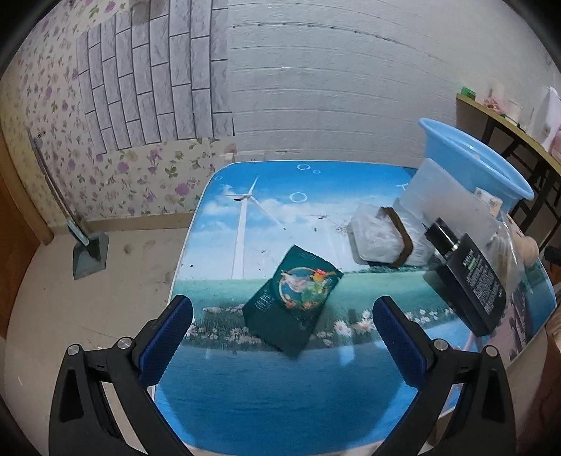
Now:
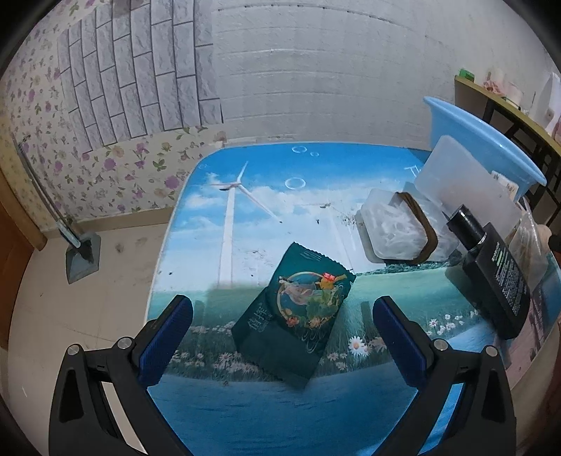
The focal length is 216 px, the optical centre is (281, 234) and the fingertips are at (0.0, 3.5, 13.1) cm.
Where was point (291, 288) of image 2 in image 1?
[290, 279]
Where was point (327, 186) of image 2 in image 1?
[325, 200]
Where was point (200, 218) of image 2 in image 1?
[217, 222]
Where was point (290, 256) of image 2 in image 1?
[291, 255]
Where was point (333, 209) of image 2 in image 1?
[328, 220]
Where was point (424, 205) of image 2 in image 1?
[406, 218]
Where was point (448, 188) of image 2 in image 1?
[429, 204]
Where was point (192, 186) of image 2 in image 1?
[209, 195]
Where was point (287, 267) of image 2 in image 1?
[288, 263]
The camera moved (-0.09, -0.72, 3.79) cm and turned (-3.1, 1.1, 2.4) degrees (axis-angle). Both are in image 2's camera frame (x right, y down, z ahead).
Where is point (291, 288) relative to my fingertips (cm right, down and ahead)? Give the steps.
Match in image 1: (290, 279)
Lens distortion: small
Corrected for the turn = (290, 279) rotated by (3.1, -1.1, -2.4) degrees = (287, 267)
Parallax in y = 267 - 288 = -21 px
Pixels from centre = 267 - 234 = 33 px
Depth = (focal length × move down - pixels from centre × move ahead) / parallax = (216 × (-0.72) - 33 × 3.79) / (-21) = (-155.52 - 125.07) / (-21) = -280.59 / (-21) = 13.4 cm
Right of the camera = (x - centre x) × depth / focal length = (291 - 281) × 13.4 / 216 = 0.6 cm
Down from the camera = (y - centre y) × depth / focal length = (288 - 234) × 13.4 / 216 = 3.4 cm
From the fingertips = (right, down, depth) - fingertips = (0.6, 3.4, 13.4) - (0.0, 3.5, 13.1) = (0.6, -0.1, 0.3) cm
Is that point where the fingertips would close? yes
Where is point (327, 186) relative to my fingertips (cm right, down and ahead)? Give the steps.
Match in image 1: (325, 200)
Lens distortion: small
Corrected for the turn = (325, 200) rotated by (3.1, -1.1, -2.4) degrees = (319, 186)
Parallax in x = 319 - 327 = -8 px, too small to triangulate
Estimated depth ≈ 21.0 cm
Right of the camera ≈ 4.6 cm
Down from the camera ≈ -4.8 cm
From the fingertips = (right, down, depth) - fingertips = (4.6, -4.8, 21.0) - (0.0, 3.5, 13.1) = (4.6, -8.3, 7.9) cm
Is that point where the fingertips would close? no
